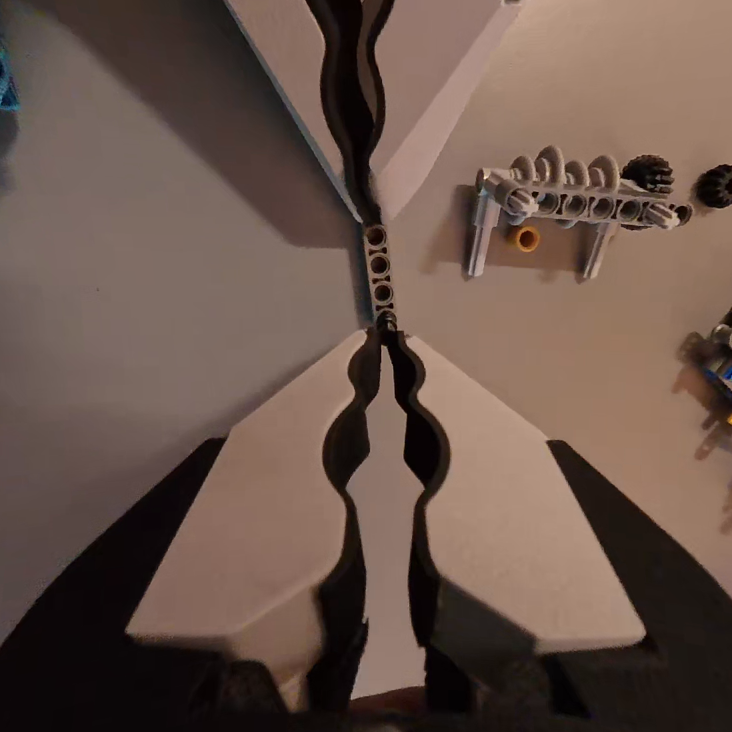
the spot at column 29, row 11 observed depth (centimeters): 13.2
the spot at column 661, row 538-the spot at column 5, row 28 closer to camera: spot at column 661, row 538
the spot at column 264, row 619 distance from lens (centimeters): 6.4
